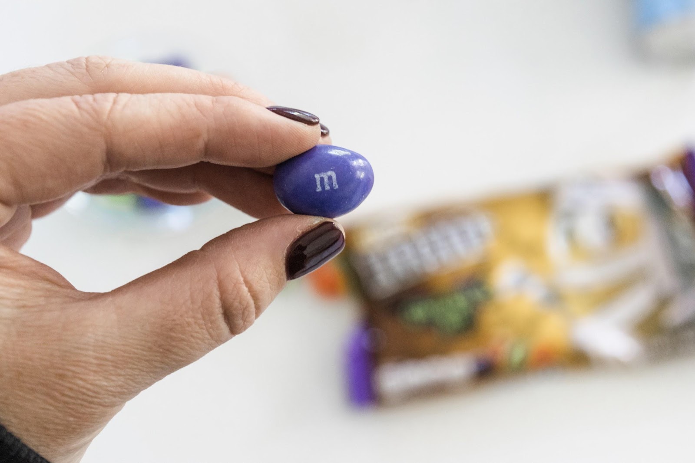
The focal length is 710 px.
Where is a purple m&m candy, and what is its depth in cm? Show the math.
Location: (323, 181)
Endpoints: (274, 187), (373, 175)
Size in the image = √((373 - 274)² + (187 - 175)²) = 100 px
Real size ≈ 2.1 cm
Distance from the camera = focal length · real size / size in the image = 710 · 2.1 / 100 = 14.9 cm
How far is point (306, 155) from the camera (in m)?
0.151
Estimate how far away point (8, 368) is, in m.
0.125
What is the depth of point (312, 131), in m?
0.149
